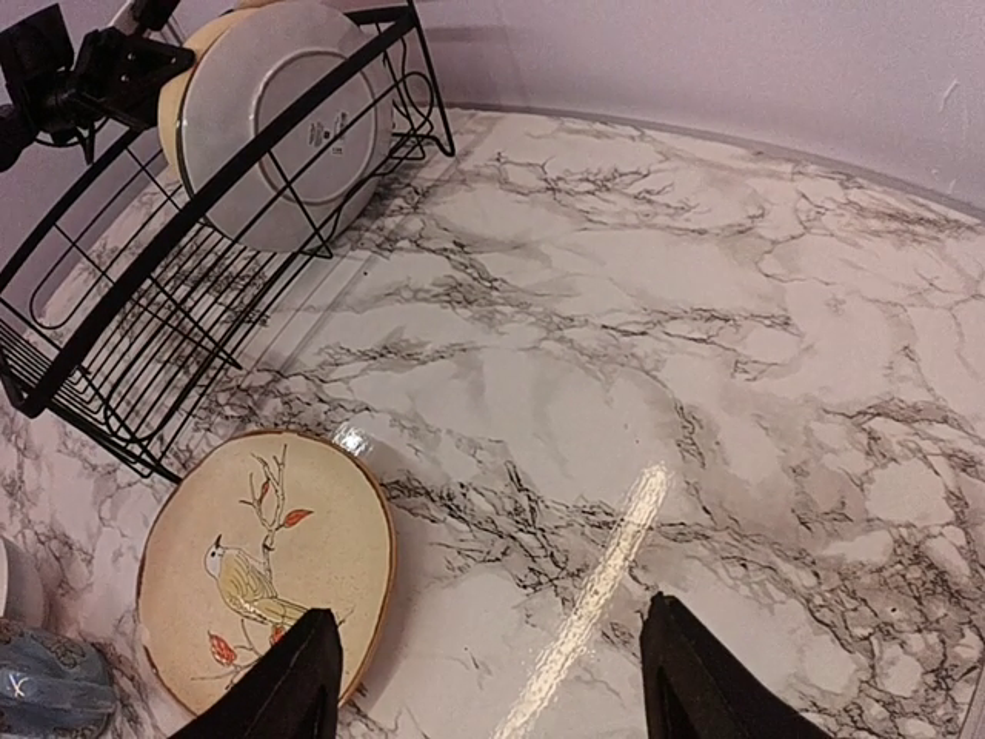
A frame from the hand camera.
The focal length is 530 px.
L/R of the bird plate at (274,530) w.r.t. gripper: left
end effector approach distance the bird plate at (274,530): 17 cm
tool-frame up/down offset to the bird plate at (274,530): 14 cm down
